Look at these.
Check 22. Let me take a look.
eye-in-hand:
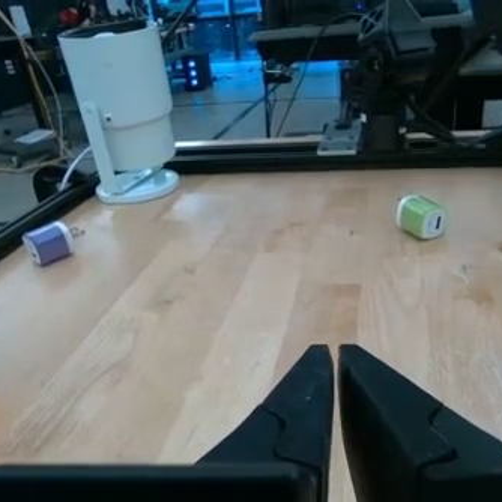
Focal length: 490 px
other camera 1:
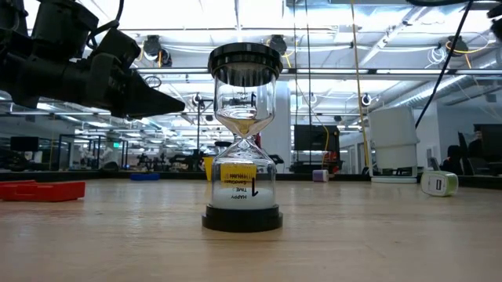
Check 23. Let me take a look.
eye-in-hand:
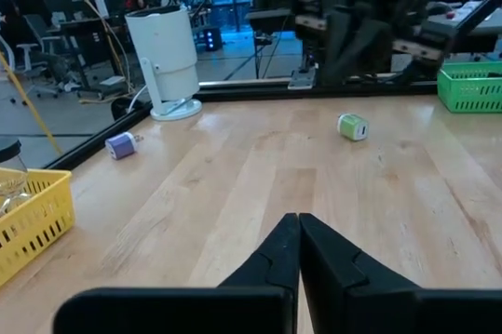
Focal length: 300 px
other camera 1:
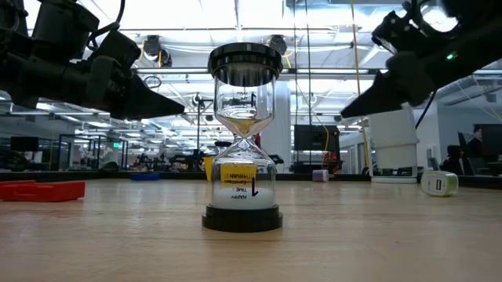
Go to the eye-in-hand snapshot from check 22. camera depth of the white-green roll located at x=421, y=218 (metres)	0.42
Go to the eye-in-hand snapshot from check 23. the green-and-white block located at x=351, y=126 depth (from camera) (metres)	0.42
